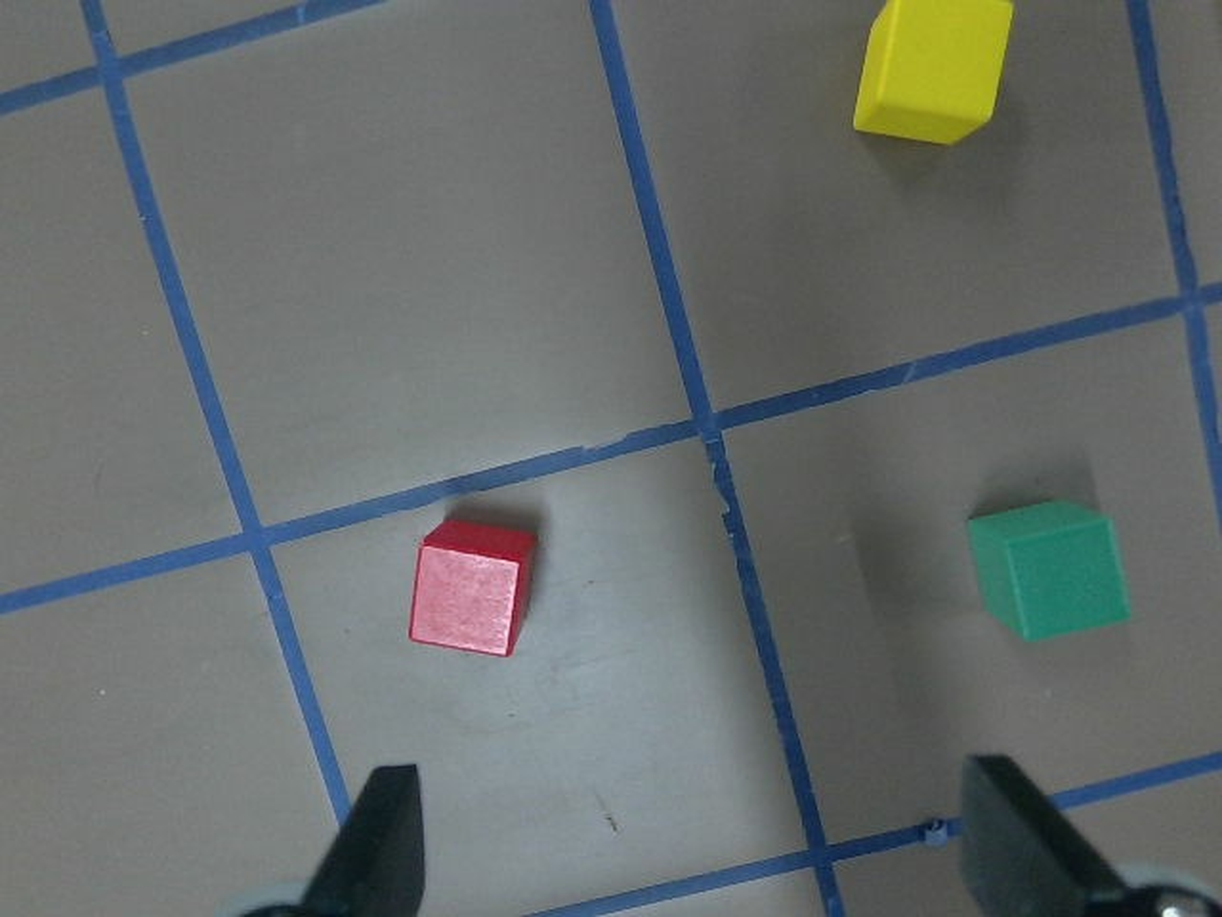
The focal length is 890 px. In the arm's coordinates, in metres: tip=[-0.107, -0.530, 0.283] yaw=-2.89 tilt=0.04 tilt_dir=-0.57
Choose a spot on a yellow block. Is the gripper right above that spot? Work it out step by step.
Yellow block: pixel (936, 52)
Spot straight below the gripper: (659, 526)
Offset right in the image ≈ 0.117 m
Offset up in the image ≈ 0.206 m
Image right, in the arm's axes = (cos(yaw), sin(yaw)) = (cos(-2.89), sin(-2.89)) = (-0.969, -0.249)
Image up, in the arm's axes = (-sin(yaw), cos(yaw)) = (0.249, -0.969)
Move = offset right · image right + offset up · image up = 0.117 · (-0.969, -0.249) + 0.206 · (0.249, -0.969) = (-0.062, -0.229) m
New position = tip + move = (-0.107, -0.530) + (-0.062, -0.229) = (-0.169, -0.759) m
Distance to move = √((-0.062)² + (-0.229)²) = 0.237 m
Lined up (within 0.02 m)? 0.237 ≥ 0.02, so no
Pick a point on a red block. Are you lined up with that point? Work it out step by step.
Red block: pixel (472, 568)
Spot straight below the gripper: (659, 526)
Offset right in the image ≈ -0.085 m
Offset up in the image ≈ -0.010 m
Image right, in the arm's axes = (cos(yaw), sin(yaw)) = (cos(-2.89), sin(-2.89)) = (-0.969, -0.249)
Image up, in the arm's axes = (-sin(yaw), cos(yaw)) = (0.249, -0.969)
Move = offset right · image right + offset up · image up = -0.085 · (-0.969, -0.249) + (-0.010) · (0.249, -0.969) = (0.080, 0.031) m
New position = tip + move = (-0.107, -0.530) + (0.080, 0.031) = (-0.027, -0.499) m
Distance to move = √(0.080² + 0.031²) = 0.086 m
Lined up (within 0.02 m)? 0.086 ≥ 0.02, so no
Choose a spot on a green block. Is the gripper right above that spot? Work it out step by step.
Green block: pixel (1051, 574)
Spot straight below the gripper: (659, 526)
Offset right in the image ≈ 0.171 m
Offset up in the image ≈ -0.016 m
Image right, in the arm's axes = (cos(yaw), sin(yaw)) = (cos(-2.89), sin(-2.89)) = (-0.969, -0.249)
Image up, in the arm's axes = (-sin(yaw), cos(yaw)) = (0.249, -0.969)
Move = offset right · image right + offset up · image up = 0.171 · (-0.969, -0.249) + (-0.016) · (0.249, -0.969) = (-0.170, -0.027) m
New position = tip + move = (-0.107, -0.530) + (-0.170, -0.027) = (-0.277, -0.557) m
Distance to move = √((-0.170)² + (-0.027)²) = 0.172 m
Lined up (within 0.02 m)? 0.172 ≥ 0.02, so no
